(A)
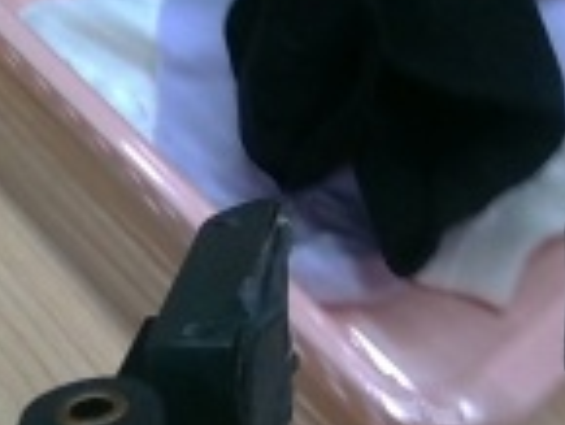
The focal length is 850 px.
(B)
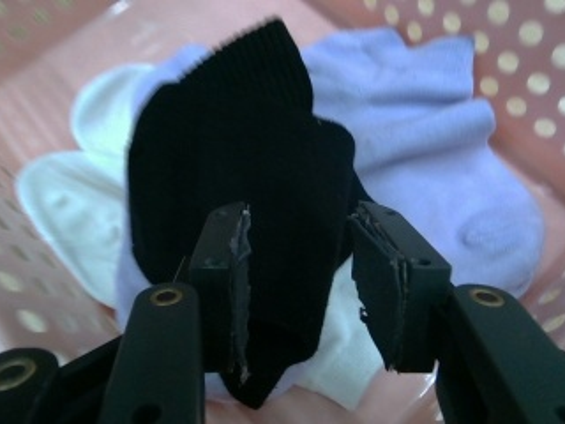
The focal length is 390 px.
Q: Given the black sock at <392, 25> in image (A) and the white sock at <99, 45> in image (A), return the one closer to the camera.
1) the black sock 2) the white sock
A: 1) the black sock
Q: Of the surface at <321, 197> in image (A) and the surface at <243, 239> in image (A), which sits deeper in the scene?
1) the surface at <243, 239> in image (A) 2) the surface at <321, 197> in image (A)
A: 2) the surface at <321, 197> in image (A)
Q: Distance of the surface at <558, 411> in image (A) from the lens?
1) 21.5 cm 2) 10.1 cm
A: 1) 21.5 cm
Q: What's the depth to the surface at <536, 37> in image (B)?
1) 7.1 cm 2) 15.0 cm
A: 2) 15.0 cm
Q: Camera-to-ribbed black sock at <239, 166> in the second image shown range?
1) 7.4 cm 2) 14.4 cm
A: 2) 14.4 cm
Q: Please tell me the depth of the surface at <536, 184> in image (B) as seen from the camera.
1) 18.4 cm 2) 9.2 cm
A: 1) 18.4 cm
